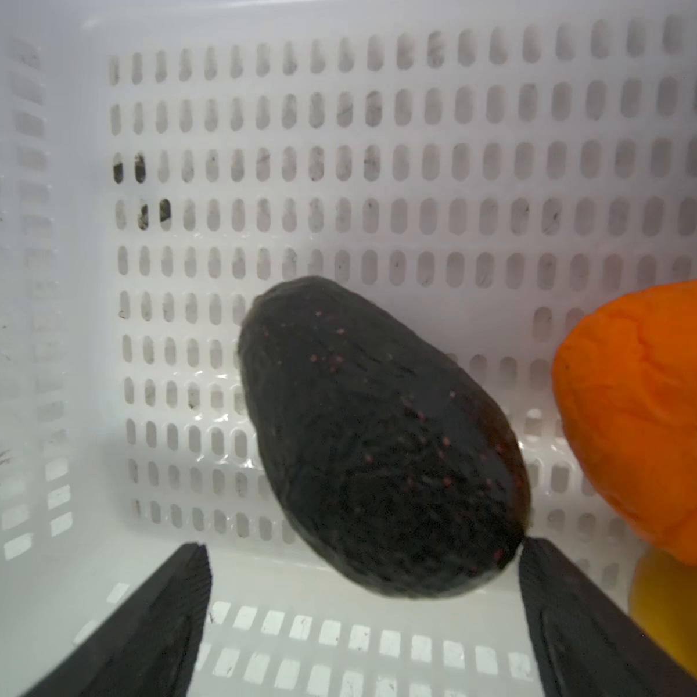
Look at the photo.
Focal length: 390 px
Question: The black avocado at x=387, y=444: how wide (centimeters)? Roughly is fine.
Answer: About 5 centimetres.

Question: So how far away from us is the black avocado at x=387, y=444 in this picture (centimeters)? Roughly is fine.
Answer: 8 centimetres from the camera.

